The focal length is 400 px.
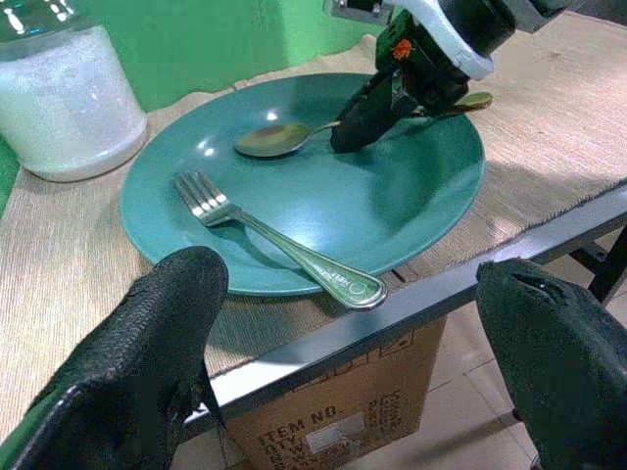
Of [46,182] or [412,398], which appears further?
[412,398]

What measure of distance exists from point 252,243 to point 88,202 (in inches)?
6.21

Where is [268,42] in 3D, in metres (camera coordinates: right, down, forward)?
(-0.051, -0.205, 0.423)

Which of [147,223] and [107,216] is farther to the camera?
[107,216]

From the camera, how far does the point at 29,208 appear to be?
1.033ft

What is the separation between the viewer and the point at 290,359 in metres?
0.205

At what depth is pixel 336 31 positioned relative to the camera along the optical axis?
17.66 inches

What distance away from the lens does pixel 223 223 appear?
261mm

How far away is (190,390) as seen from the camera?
0.262 feet

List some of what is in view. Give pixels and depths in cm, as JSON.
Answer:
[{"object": "fork", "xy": [271, 237], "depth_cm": 21.4}, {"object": "teal plate", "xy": [393, 211], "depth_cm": 25.2}]

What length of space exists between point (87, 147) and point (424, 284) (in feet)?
0.905

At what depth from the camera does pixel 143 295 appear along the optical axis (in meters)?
0.073

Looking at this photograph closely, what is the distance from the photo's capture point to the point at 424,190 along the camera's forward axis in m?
0.250

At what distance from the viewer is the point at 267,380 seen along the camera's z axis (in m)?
0.199

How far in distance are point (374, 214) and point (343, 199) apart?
27 millimetres

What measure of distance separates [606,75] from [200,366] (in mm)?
436

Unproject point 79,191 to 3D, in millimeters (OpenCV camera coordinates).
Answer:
(-194, -35, 324)

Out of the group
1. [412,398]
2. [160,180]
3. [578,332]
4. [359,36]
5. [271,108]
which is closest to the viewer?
[578,332]
